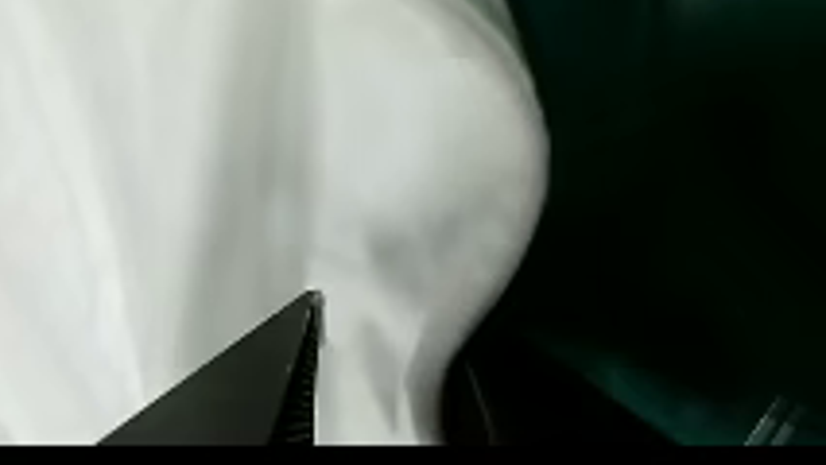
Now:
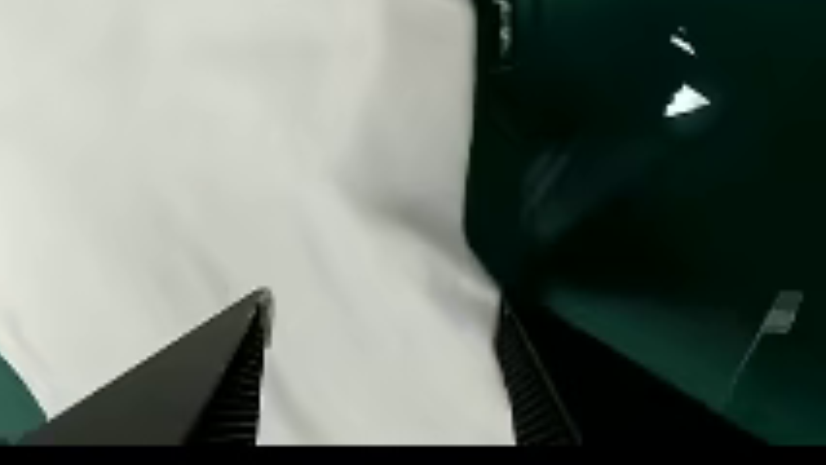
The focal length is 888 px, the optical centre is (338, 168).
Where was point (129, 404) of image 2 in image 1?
on the gripper
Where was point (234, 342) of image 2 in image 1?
on the gripper
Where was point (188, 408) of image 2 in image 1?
on the gripper
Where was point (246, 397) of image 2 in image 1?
on the gripper
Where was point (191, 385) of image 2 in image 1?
on the gripper
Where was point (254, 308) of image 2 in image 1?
on the gripper
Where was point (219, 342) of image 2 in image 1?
on the gripper
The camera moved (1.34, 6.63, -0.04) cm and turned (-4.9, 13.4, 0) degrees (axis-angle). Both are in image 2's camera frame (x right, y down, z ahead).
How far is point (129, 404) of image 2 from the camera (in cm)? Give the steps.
Same point in image 1: it moves with the camera, so can't triangulate
Depth by eye ≈ 13.9 cm
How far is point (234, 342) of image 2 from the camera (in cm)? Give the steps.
Same point in image 1: it moves with the camera, so can't triangulate
Depth by eye ≈ 16.7 cm
